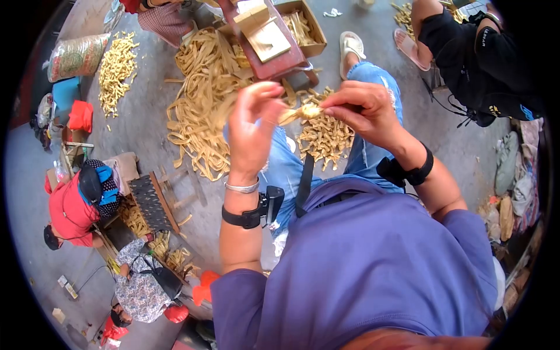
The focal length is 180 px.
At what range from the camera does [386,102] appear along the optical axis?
172 millimetres

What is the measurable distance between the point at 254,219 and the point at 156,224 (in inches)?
31.58

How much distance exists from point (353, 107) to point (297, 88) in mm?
618

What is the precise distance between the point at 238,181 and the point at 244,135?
0.066 metres

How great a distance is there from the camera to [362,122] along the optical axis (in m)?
0.202

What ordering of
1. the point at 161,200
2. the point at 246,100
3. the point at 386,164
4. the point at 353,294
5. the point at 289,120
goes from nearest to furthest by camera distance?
1. the point at 353,294
2. the point at 246,100
3. the point at 289,120
4. the point at 386,164
5. the point at 161,200

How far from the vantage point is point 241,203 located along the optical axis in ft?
0.853

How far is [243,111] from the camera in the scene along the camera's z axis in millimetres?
215

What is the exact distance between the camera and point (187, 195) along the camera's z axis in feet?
3.435

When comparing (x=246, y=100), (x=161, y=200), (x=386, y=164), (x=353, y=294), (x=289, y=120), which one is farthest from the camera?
(x=161, y=200)

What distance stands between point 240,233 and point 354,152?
34.2 cm

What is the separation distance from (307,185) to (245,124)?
26.4 centimetres

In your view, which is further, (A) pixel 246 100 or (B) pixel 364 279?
(A) pixel 246 100

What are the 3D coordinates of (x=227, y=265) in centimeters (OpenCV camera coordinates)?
(-9.2, 17.2, 28.9)

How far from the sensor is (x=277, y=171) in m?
0.401

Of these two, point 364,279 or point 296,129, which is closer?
point 364,279

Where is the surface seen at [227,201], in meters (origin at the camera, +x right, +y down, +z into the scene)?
(-0.077, 0.044, 0.262)

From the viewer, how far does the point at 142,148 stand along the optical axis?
102.0 cm

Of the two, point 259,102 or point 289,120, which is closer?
point 259,102

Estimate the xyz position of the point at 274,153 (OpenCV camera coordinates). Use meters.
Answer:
(-0.006, -0.041, 0.393)

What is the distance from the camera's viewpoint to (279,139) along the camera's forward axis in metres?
0.412

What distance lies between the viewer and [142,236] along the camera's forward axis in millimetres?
1242

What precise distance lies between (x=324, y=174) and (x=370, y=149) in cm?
51.5
